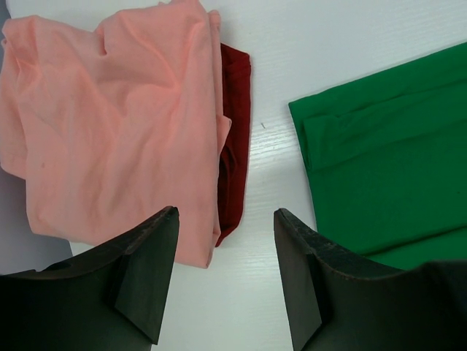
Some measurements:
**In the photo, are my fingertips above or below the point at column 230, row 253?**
above

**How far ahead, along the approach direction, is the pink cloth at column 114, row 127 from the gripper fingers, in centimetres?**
about 14.0 cm

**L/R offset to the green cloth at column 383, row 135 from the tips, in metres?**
right 0.142 m

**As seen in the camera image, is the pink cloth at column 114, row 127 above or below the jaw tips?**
above

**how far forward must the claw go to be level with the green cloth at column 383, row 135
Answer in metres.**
about 0.114 m

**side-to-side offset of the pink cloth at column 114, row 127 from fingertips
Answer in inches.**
left 4.6 in

